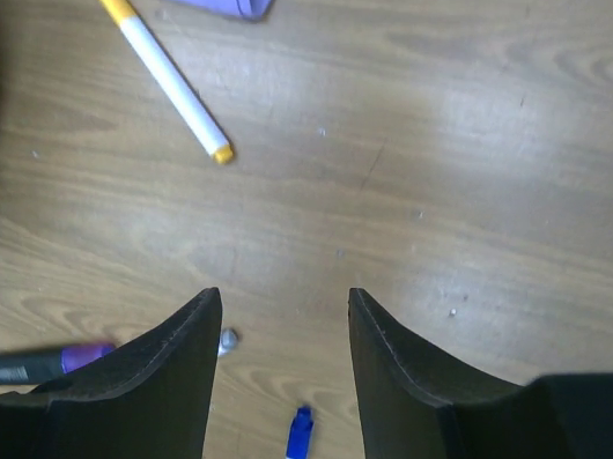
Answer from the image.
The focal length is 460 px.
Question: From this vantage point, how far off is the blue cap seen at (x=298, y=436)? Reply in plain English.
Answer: The distance from the camera to the blue cap seen at (x=298, y=436) is 0.277 m.

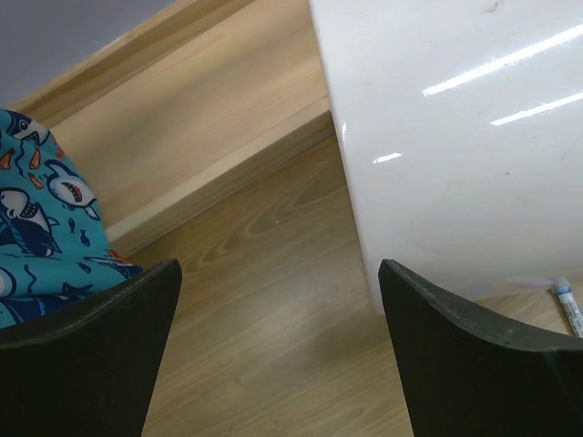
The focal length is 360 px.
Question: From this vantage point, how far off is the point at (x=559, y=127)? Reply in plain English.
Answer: The distance from the camera to the point at (x=559, y=127) is 0.132 m.

